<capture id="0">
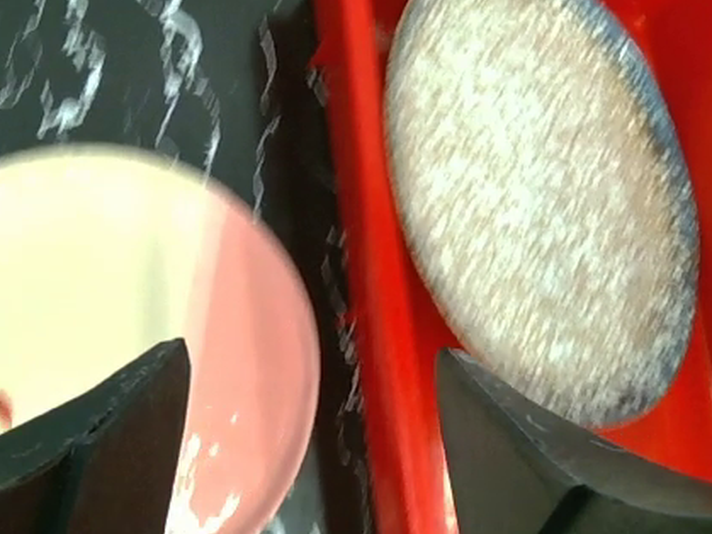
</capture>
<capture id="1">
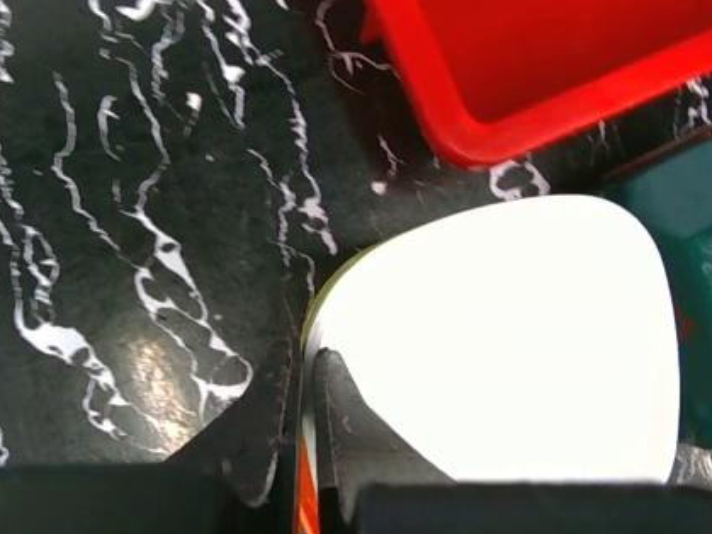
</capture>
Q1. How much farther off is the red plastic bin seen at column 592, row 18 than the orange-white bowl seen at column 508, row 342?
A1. ~0.135 m

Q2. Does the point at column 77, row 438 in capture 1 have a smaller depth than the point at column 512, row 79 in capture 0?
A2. yes

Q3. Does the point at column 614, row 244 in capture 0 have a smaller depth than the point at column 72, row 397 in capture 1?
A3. no

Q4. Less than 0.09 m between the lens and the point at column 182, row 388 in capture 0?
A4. no

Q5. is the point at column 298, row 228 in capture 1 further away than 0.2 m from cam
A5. yes

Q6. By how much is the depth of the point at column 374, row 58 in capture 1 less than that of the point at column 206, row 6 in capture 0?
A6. 0.063 m

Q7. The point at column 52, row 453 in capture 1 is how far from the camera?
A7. ~0.283 m

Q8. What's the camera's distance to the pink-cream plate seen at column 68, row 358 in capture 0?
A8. ~0.302 m

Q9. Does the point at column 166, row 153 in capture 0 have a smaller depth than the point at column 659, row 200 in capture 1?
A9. no

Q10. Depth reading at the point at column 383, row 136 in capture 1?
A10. ~0.299 m

